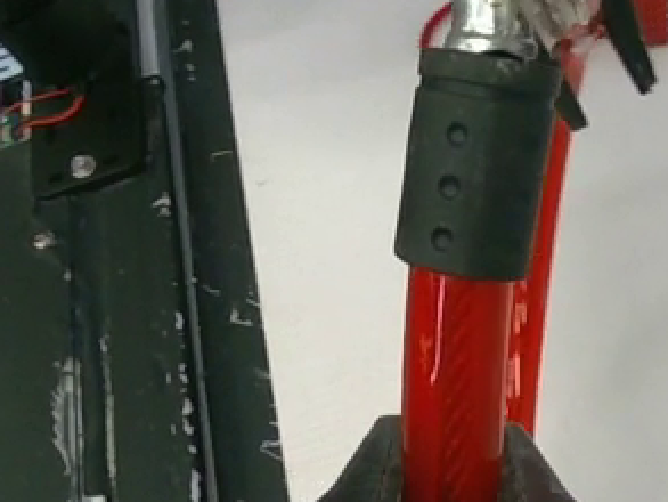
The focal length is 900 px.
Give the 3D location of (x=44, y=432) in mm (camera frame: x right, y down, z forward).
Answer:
(-146, 93, 472)

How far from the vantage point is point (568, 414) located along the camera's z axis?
1.274 ft

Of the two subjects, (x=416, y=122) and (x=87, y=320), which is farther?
(x=87, y=320)

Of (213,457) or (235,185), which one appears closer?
(213,457)

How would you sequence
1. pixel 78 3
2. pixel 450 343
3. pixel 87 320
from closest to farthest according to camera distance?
pixel 450 343 → pixel 87 320 → pixel 78 3

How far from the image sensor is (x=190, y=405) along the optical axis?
0.46m

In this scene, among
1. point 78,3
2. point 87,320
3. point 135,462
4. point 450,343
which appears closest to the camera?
point 450,343

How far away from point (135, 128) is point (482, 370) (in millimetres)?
469

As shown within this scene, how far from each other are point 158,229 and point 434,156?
427mm

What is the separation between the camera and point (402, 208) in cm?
10.8

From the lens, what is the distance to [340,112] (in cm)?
51.8

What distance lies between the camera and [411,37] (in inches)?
20.77

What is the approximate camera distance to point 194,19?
60.0 centimetres

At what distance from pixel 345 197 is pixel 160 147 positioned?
0.410 feet

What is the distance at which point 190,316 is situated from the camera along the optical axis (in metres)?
0.49

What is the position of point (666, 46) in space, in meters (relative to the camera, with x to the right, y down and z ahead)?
(0.178, -0.109, 0.467)

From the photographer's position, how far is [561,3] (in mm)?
103

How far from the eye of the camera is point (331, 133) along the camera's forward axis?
512 mm

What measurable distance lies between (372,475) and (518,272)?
0.106 feet

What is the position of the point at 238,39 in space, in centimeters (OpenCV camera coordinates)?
(-5.6, -12.8, 57.3)

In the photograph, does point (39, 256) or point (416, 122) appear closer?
point (416, 122)

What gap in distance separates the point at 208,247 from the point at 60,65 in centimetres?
15.1
